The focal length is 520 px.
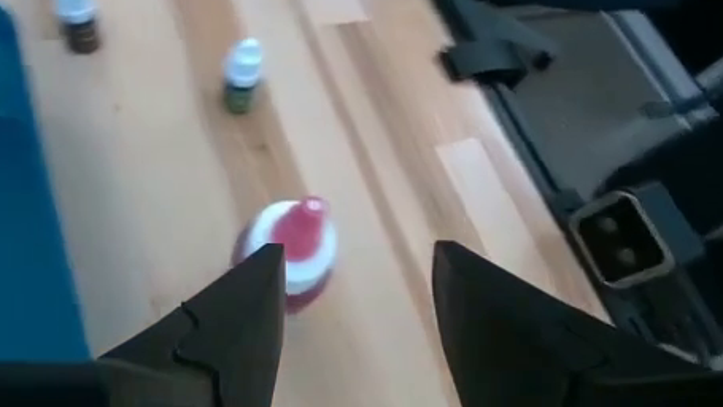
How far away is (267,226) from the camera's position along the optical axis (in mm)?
159

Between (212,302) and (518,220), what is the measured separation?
0.27 meters

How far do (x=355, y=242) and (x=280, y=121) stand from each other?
0.269ft

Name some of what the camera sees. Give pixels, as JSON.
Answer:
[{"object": "red-capped bottle", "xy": [294, 251]}]

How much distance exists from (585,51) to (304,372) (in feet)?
6.00

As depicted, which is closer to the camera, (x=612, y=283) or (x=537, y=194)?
(x=612, y=283)

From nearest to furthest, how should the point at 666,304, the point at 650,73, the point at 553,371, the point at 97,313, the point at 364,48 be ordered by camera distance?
the point at 553,371 < the point at 97,313 < the point at 666,304 < the point at 364,48 < the point at 650,73

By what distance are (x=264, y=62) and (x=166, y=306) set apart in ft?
0.51

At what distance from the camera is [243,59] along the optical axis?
0.25m

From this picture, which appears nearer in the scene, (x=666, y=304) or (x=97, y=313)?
(x=97, y=313)

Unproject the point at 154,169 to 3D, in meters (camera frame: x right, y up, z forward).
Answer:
(-0.106, 0.018, 0.256)

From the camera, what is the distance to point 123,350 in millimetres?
62

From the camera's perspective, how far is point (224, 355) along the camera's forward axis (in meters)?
0.06

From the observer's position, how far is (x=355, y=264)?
0.884 ft

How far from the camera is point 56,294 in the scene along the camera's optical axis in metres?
0.22

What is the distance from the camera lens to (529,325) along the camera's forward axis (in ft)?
0.23

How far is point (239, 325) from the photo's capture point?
6.9 cm

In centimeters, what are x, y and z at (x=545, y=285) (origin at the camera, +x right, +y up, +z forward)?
(10.3, -4.5, 30.1)
